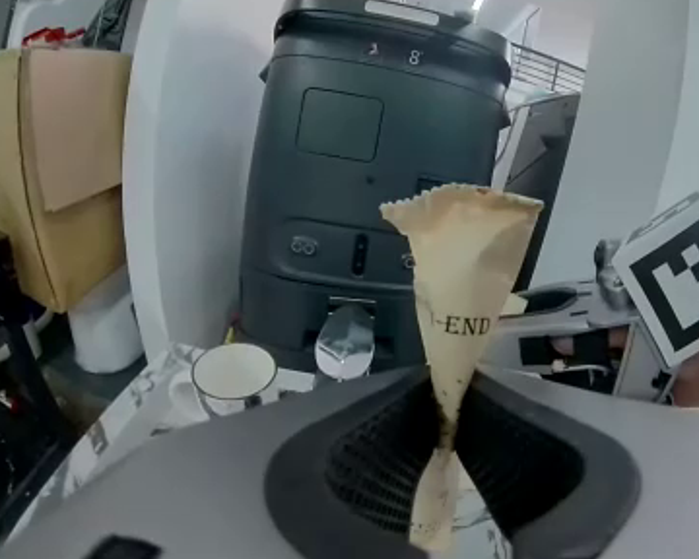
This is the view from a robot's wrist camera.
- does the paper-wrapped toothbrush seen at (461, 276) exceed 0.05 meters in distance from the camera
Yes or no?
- yes
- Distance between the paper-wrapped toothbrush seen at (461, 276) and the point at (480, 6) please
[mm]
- About 6198 millimeters.
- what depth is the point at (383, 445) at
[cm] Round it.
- Looks like 8 centimeters.
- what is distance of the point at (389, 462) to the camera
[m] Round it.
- Somewhere near 0.09 meters.
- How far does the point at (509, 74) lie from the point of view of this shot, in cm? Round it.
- That's 44 centimeters.
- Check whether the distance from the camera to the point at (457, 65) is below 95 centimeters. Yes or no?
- yes
